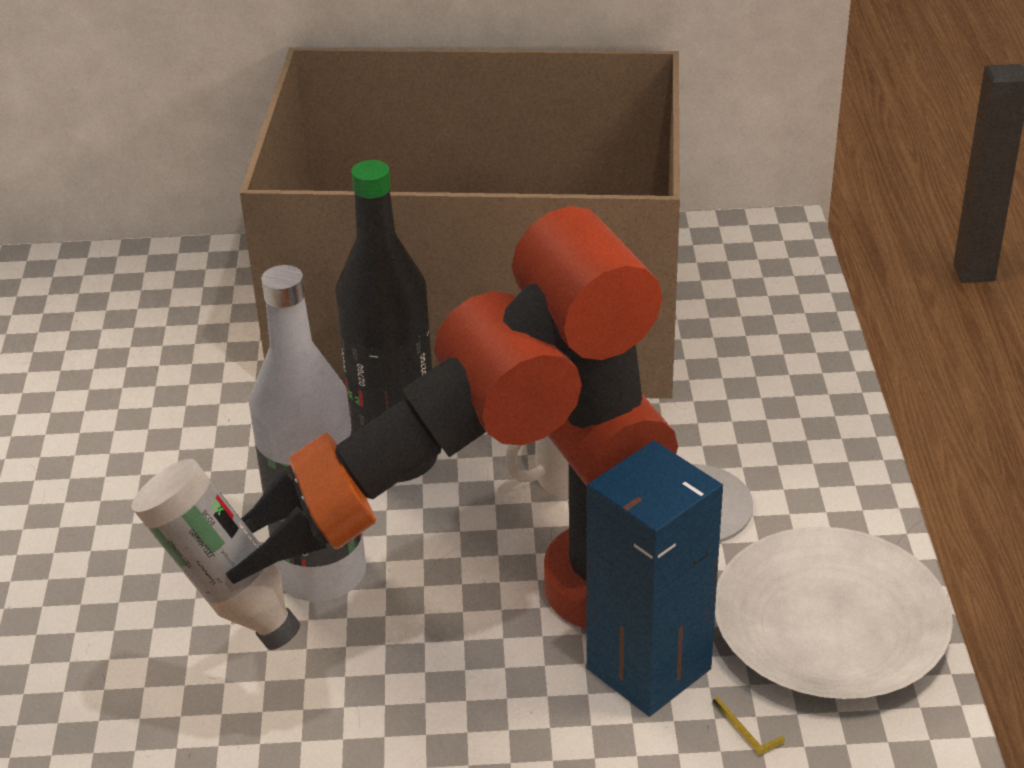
Along the camera's viewing axis, the hex key at (745, 732) is 1.34 metres out.
The distance from the hex key at (745, 732) to the box at (652, 575) is 0.16 metres.
In this image, the depth of the box at (652, 575) is roughly 1.27 metres.
Between the surface at (427, 171) and the surface at (391, 342), the object deeper in the scene is the surface at (427, 171).
The distance between the lens and the bottle at (380, 307) is 1.46 metres.
The estimated depth of the surface at (457, 152) from the camera is 1.81 metres.
